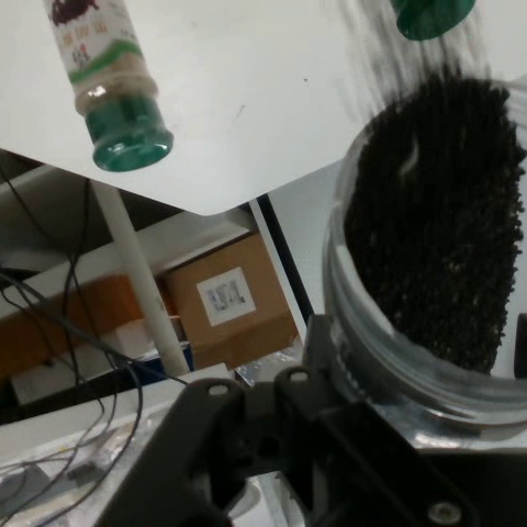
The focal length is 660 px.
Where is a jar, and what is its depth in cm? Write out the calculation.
Location: (113, 85)
Endpoints: (73, 90), (146, 66)
Apparent span = sqrt((146 - 73)**2 + (90 - 66)**2) = 77 px
Real span ~ 3.5 cm
Depth = focal length * real span / apparent span = 660 * 3.5 / 77 = 30.0 cm
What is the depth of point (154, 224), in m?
1.273
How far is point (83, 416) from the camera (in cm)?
84.3
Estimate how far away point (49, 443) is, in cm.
82.2
